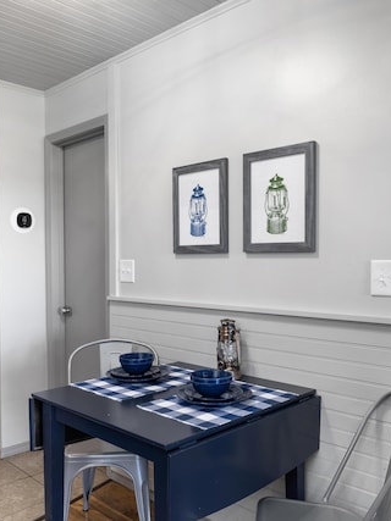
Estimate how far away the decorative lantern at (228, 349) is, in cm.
209.8
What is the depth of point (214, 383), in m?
1.703
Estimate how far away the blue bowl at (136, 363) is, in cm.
205.3
